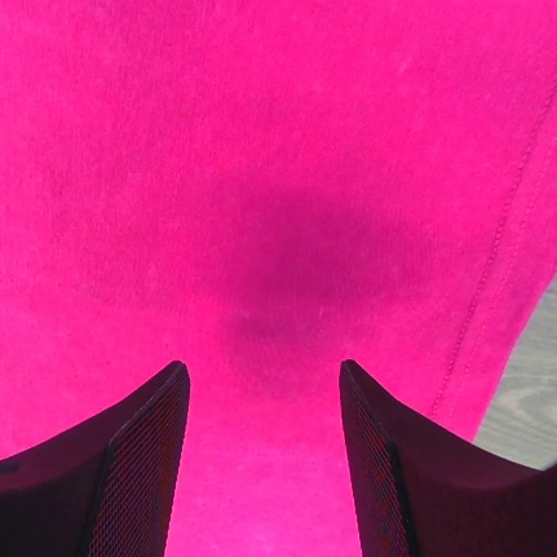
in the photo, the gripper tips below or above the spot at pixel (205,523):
Above.
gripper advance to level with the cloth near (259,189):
0.04 meters.
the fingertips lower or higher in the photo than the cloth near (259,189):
Lower.
